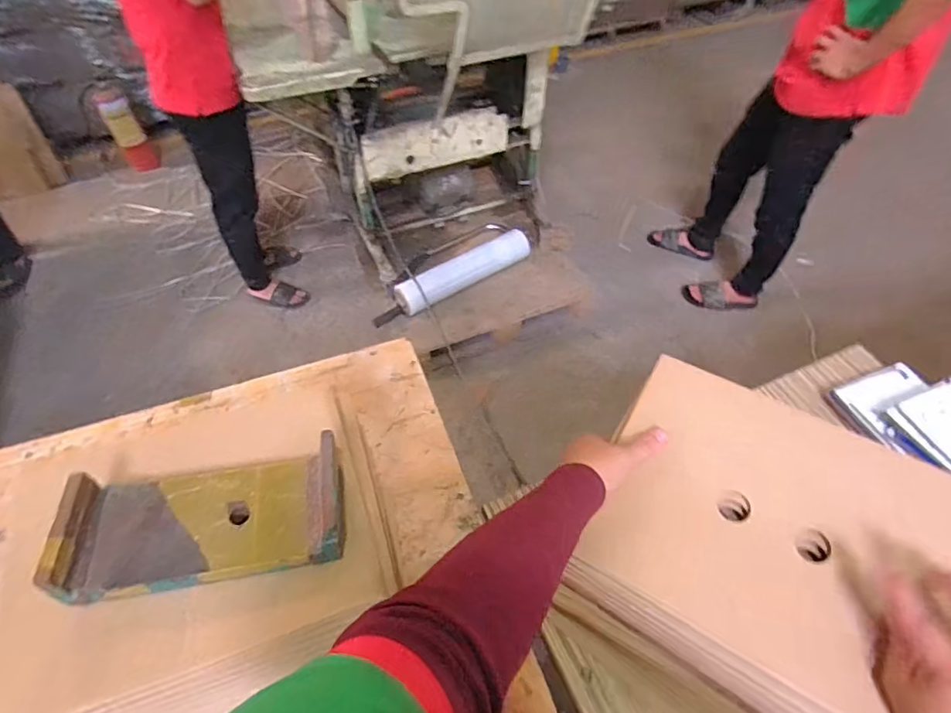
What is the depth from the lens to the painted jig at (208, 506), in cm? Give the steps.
Opposite edges: (43, 547), (344, 495)
Real span parallel to the image plane ≈ 27.0 cm
Span in the image = √((344 − 43)² + (547 − 495)²) = 305 px
Focal length ≈ 520 px
Distance = focal length × real span / span in the image = 520 × 27.0 / 305 = 46.0 cm
